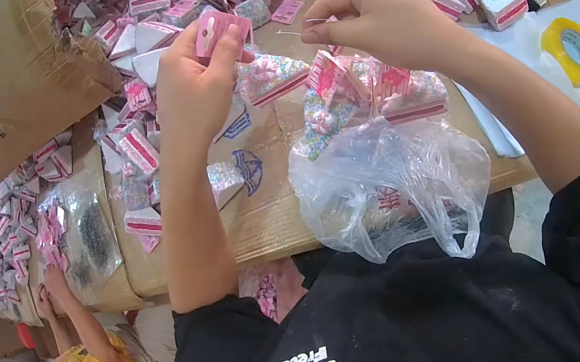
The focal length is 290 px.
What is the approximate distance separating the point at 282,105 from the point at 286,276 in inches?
24.10

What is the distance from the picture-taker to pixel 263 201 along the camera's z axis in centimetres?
50.4

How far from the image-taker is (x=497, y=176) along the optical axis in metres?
0.394

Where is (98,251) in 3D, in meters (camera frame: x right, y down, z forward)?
(-0.515, 0.164, 0.631)

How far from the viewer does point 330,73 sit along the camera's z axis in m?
0.300

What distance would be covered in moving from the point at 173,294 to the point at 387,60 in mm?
343

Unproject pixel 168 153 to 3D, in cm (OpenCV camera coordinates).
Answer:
(-11.3, -2.7, 25.3)

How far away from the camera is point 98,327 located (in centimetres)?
62.6

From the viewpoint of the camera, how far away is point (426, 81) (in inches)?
12.66

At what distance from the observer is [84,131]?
0.686 meters

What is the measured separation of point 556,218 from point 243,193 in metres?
0.481

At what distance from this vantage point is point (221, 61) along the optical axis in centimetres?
23.3

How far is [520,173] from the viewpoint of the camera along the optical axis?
38.7 cm

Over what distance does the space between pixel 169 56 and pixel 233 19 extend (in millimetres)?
71

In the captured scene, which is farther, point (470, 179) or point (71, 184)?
point (71, 184)

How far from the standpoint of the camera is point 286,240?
1.609 feet

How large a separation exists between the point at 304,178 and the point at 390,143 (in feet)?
0.393

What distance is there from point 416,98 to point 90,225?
793 millimetres

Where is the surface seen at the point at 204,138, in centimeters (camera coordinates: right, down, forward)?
(-7.6, -3.9, 25.0)
